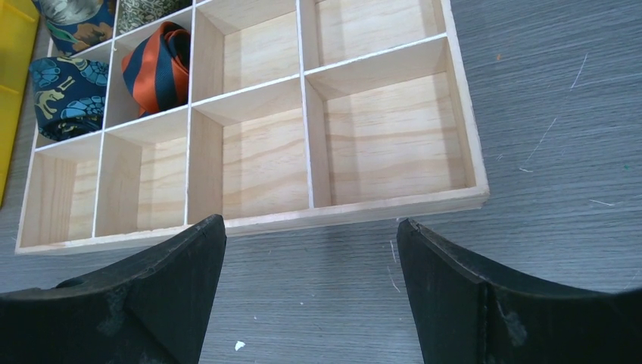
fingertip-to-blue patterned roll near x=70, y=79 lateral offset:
Left: 25.1cm
